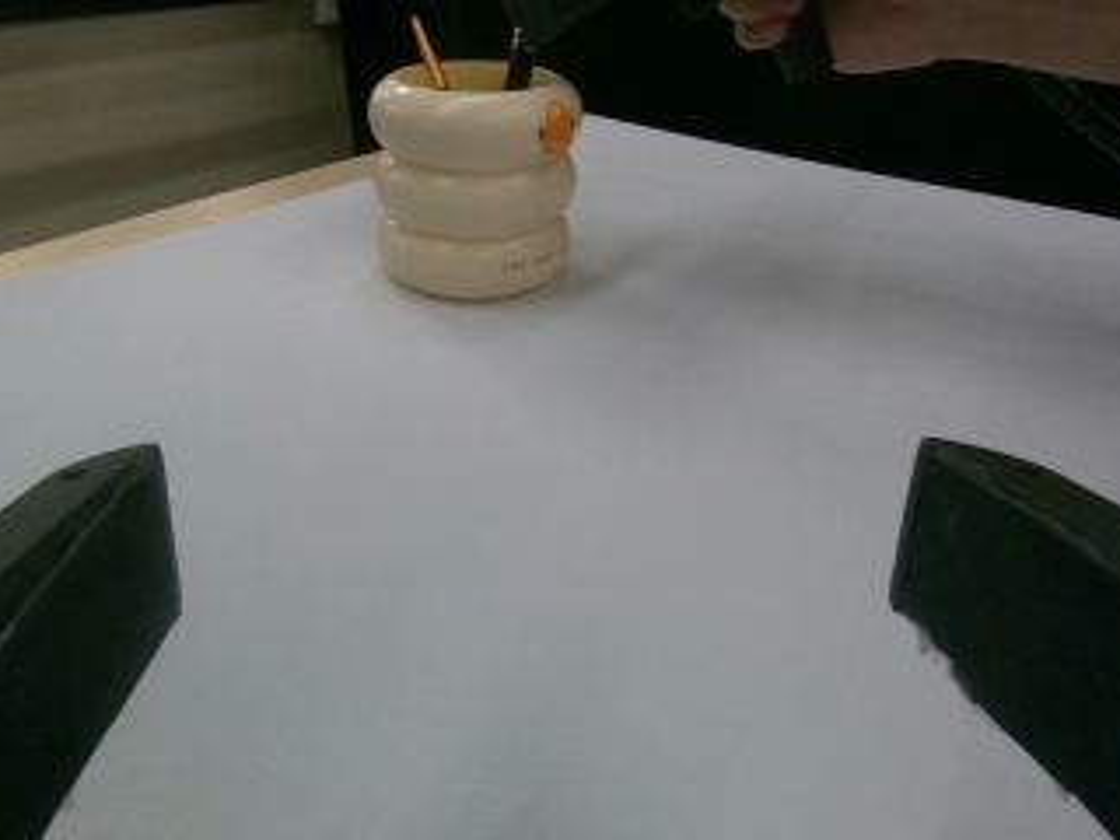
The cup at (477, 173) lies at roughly 34.5 cm from the camera.
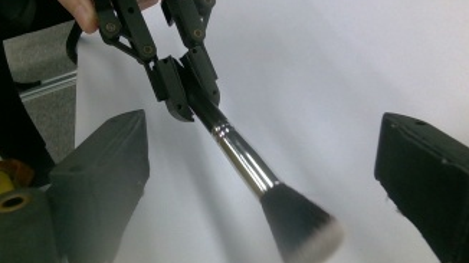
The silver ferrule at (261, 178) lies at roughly 13.3 cm from the camera.
